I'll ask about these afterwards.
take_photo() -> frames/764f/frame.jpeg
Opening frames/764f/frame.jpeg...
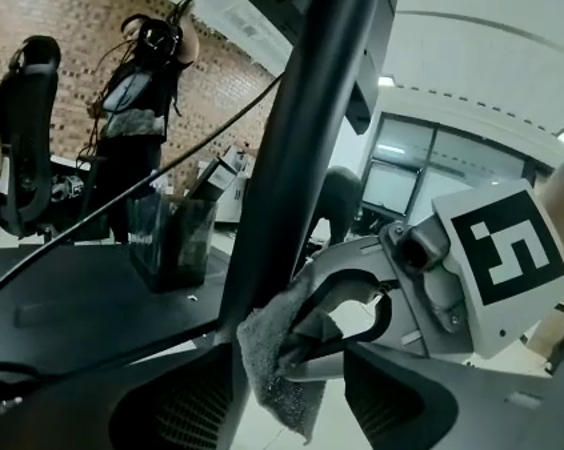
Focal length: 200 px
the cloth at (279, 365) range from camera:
4.3 in
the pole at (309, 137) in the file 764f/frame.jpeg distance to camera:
4.5 in
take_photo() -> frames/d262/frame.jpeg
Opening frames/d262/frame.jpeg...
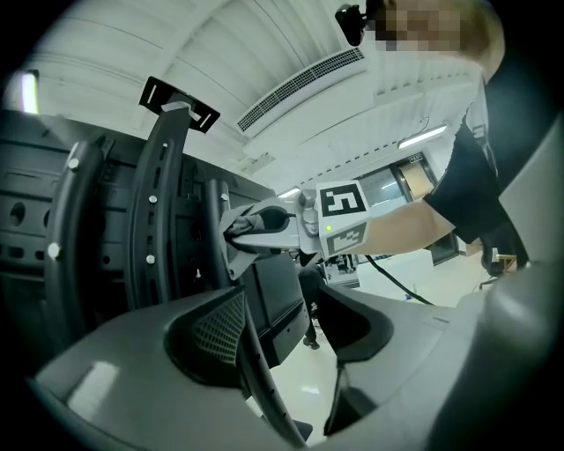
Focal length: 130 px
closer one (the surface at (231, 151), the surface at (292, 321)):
the surface at (292, 321)
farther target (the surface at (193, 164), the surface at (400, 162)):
the surface at (400, 162)
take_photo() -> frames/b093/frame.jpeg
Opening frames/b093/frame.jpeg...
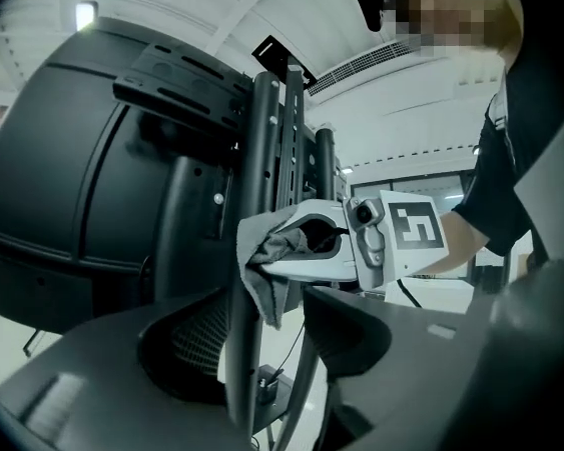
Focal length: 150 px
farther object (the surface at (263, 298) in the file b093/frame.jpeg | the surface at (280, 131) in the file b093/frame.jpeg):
the surface at (280, 131) in the file b093/frame.jpeg
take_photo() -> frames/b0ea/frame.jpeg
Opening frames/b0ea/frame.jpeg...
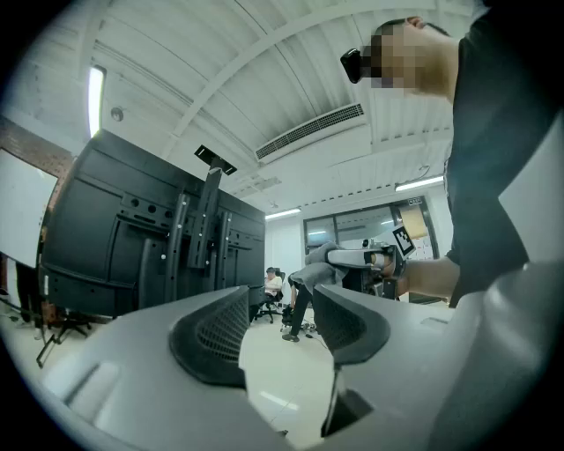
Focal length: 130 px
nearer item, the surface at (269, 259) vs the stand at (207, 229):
the stand at (207, 229)
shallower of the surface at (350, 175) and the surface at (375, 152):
the surface at (375, 152)
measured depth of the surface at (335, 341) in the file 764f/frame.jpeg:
4.5 in
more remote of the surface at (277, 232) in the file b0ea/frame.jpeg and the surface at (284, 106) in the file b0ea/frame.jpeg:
the surface at (277, 232) in the file b0ea/frame.jpeg
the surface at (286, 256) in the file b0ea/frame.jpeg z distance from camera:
161.3 in
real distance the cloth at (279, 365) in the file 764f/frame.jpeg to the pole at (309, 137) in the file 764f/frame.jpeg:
5.6 in
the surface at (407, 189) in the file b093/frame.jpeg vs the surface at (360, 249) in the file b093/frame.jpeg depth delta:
109.8 in
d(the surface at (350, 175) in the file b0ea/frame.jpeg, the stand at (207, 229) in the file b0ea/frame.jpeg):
113.5 in
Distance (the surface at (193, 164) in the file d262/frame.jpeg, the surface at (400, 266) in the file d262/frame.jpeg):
136.8 in
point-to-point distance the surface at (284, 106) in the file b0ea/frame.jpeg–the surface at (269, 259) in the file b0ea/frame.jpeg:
160.6 in
